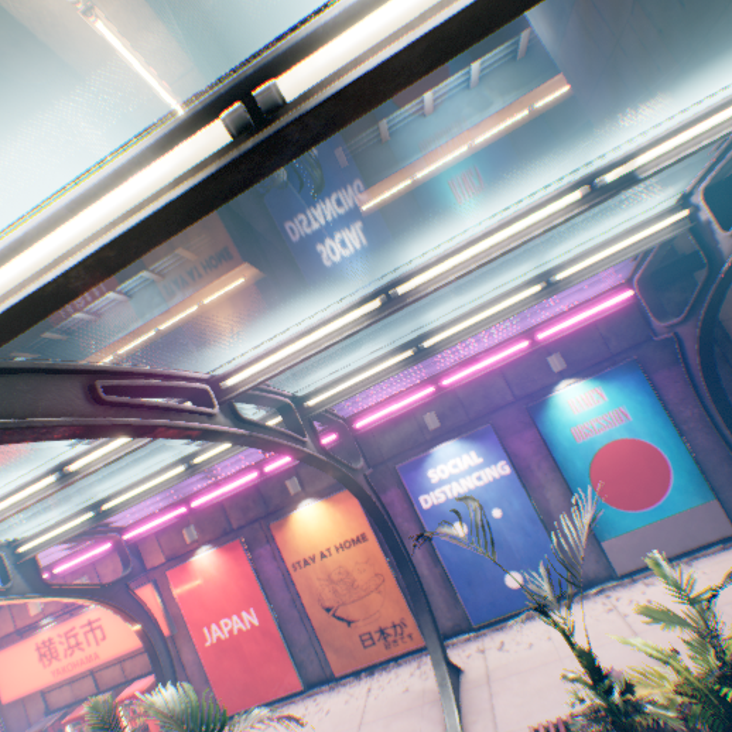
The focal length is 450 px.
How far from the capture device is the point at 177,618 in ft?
41.5

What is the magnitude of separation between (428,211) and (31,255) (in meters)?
61.6

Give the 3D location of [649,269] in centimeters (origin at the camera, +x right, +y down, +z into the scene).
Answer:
(567, -193, 964)

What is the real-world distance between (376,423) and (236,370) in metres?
6.01

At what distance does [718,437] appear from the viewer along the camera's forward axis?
9.84m

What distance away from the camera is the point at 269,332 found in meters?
34.7

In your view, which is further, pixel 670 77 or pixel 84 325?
pixel 84 325

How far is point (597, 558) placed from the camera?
10964 mm

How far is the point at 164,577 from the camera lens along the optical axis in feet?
41.9

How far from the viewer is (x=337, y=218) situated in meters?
16.4

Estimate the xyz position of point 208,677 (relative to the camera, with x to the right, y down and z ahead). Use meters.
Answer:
(-4.51, 8.90, 12.27)

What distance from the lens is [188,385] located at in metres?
4.90

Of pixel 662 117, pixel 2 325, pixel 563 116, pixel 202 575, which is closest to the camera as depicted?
pixel 2 325

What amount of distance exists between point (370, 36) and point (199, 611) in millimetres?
14381

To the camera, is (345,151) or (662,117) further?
(345,151)

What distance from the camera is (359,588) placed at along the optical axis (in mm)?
11685

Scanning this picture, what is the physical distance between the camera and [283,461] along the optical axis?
37.0 feet

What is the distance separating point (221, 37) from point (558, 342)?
9.79 meters

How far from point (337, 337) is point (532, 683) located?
8.11 m

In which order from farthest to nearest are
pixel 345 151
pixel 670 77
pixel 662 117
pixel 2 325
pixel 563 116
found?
pixel 563 116, pixel 345 151, pixel 662 117, pixel 670 77, pixel 2 325

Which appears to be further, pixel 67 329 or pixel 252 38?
pixel 67 329

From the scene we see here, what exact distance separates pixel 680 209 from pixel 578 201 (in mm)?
4005

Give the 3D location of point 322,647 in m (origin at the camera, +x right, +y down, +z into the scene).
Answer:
(-1.18, 7.57, 11.78)
